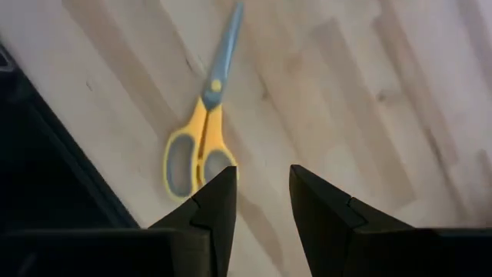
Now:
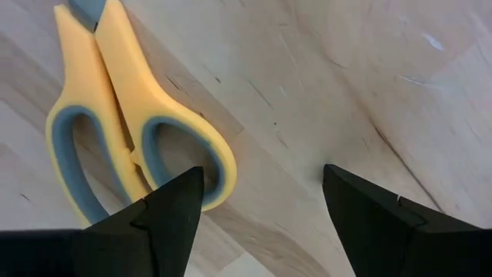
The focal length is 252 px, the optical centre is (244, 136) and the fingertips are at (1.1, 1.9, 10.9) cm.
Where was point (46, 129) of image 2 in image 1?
[168, 142]
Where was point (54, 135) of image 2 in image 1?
[170, 146]
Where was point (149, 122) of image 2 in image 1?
[213, 150]
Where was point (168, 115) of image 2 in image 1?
[222, 150]
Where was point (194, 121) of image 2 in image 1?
[231, 154]
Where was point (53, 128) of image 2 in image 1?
[172, 142]
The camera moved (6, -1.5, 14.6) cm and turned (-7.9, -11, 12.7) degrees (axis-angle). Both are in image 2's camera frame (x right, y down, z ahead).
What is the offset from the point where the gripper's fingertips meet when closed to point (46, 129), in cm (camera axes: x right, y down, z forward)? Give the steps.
In image 1: (168, 142)
Lens distortion: small
Without the rotation = (168, 142) rotated by (7.9, 11, -12.7) degrees = (217, 119)
Disparity in x = 217 - 46 = 171 px
Pixels from centre = 217 - 244 = -27 px
Depth = (focal length * move right - pixels from centre * move ahead) / disparity = (252 * 6 - (-27) * 14.6) / 171 = (1512 - (-394.2)) / 171 = 1906.2 / 171 = 11.1 cm
Right of the camera = (x - centre x) * depth / focal length = (46 - 244) * 11.1 / 252 = -8.7 cm
Down from the camera = (y - centre y) * depth / focal length = (129 - 136) * 11.1 / 252 = -0.3 cm
From the fingertips = (right, down, depth) - fingertips = (-8.7, -0.3, 11.1) - (1.1, 1.9, 10.9) = (-9.8, -2.2, 0.2) cm
Between the fingers? no
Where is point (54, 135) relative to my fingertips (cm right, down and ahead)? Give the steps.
In image 1: (170, 146)
Lens distortion: small
Without the rotation = (170, 146) rotated by (7.9, 11, -12.7) degrees = (220, 122)
Disparity in x = 220 - 54 = 166 px
Pixels from centre = 220 - 244 = -24 px
Depth = (focal length * move right - pixels from centre * move ahead) / disparity = (252 * 6 - (-24) * 14.6) / 166 = (1512 - (-350.4)) / 166 = 1862.4 / 166 = 11.2 cm
Right of the camera ~ -8.6 cm
Down from the camera ~ 0.0 cm
From the fingertips = (right, down, depth) - fingertips = (-8.6, 0.0, 11.2) - (1.1, 1.9, 10.9) = (-9.7, -1.9, 0.3) cm
Between the fingers? no
